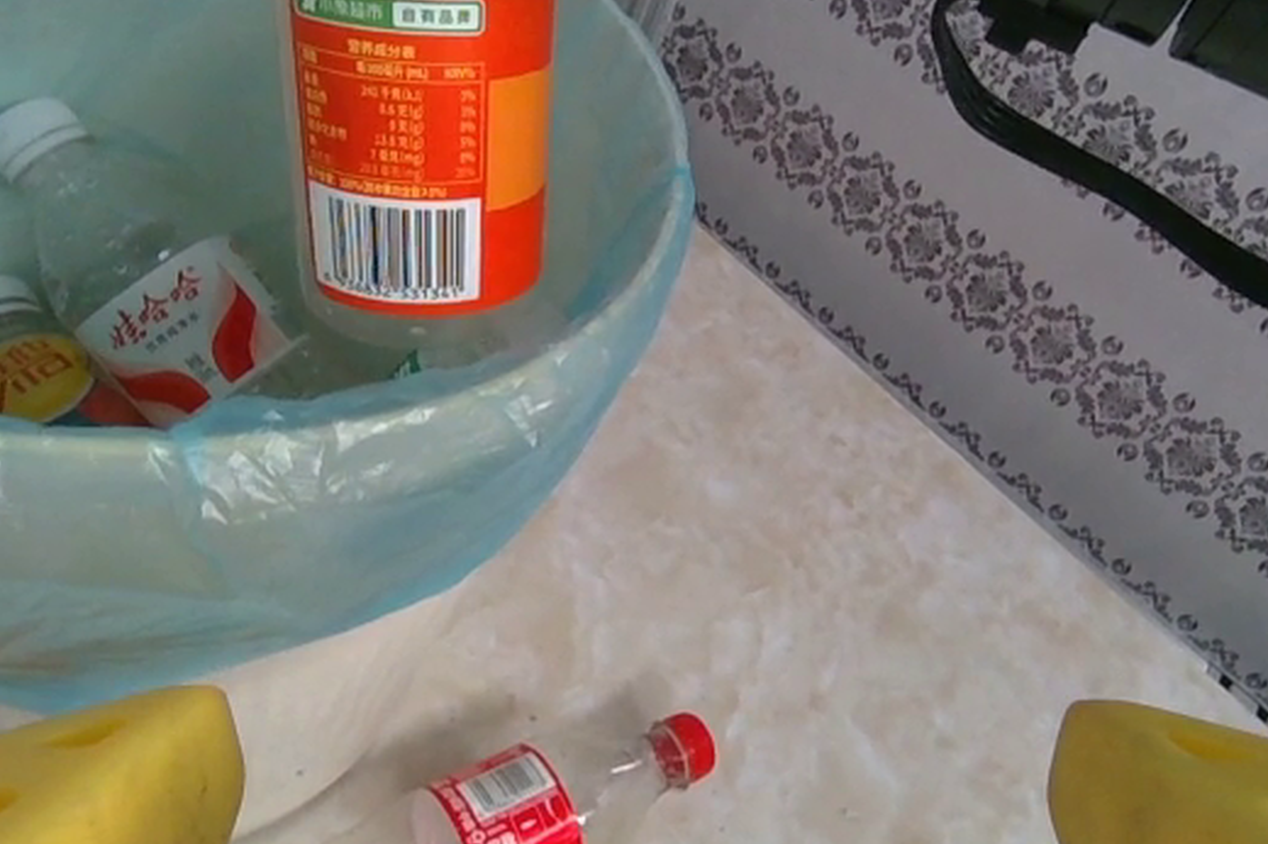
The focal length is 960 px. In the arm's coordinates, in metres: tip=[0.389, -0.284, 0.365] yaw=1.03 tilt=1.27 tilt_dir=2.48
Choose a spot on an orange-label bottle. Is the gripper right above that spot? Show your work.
Orange-label bottle: pixel (420, 52)
Going straight down, the gripper lands: below the image
Gap right in the image ≈ -0.044 m
Gap up in the image ≈ 0.129 m
Image right, in the arm's axes = (cos(yaw), sin(yaw)) = (cos(1.03), sin(1.03)) = (0.515, 0.857)
Image up, in the arm's axes = (-sin(yaw), cos(yaw)) = (-0.857, 0.515)
Move = gap right × image right + gap up × image up = -0.044 × (0.515, 0.857) + 0.129 × (-0.857, 0.515) = (-0.133, 0.029) m
New position = tip + move = (0.389, -0.284) + (-0.133, 0.029) = (0.256, -0.255) m
Distance to move = √((-0.133)² + 0.029²) = 0.136 m
Lined up (within 0.02 m)? 0.136 ≥ 0.02, so no
